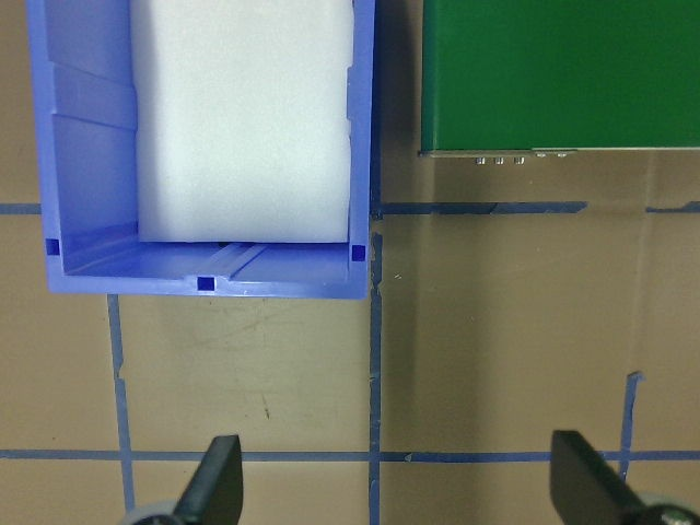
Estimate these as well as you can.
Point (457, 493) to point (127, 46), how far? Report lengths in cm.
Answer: 49.3 centimetres
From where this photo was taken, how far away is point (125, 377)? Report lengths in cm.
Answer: 48.4 centimetres
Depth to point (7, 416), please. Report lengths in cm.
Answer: 49.4 centimetres
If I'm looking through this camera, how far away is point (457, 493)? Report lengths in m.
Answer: 0.497 metres
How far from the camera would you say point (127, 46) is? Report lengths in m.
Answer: 0.389 metres
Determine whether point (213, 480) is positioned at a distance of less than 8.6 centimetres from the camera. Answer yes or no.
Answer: no
